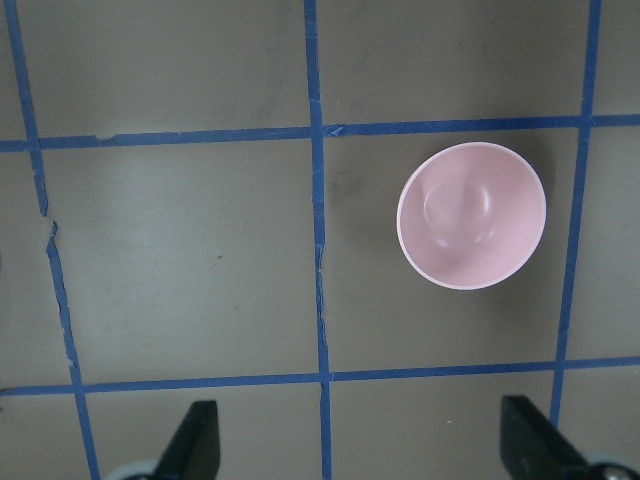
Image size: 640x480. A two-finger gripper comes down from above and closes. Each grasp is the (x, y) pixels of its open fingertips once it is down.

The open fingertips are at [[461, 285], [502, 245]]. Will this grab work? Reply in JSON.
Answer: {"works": false, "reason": "finger_hits_object"}

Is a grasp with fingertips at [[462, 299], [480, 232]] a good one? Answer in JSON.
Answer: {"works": true}

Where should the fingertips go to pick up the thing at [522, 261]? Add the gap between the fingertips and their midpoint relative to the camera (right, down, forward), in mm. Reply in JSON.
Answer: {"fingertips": [[460, 127], [463, 183]], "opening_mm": 47, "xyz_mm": [117, -71, 386]}

